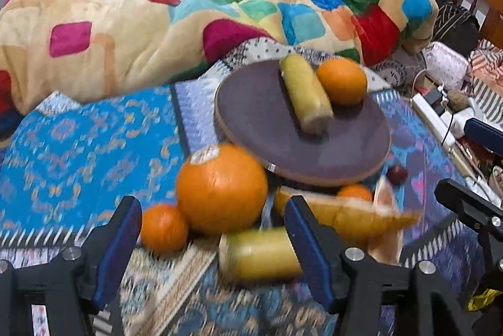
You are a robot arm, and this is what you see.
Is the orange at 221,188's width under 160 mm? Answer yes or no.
yes

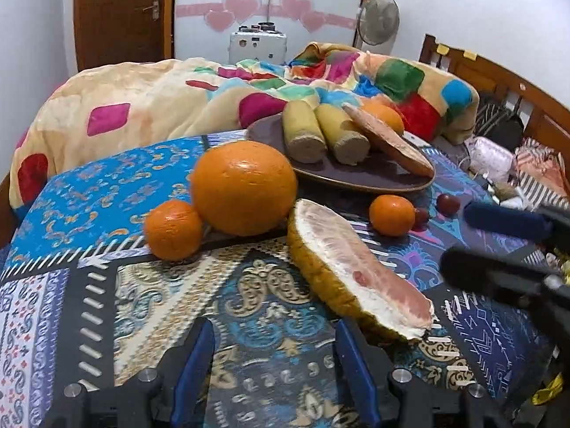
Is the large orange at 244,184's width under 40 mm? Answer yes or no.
no

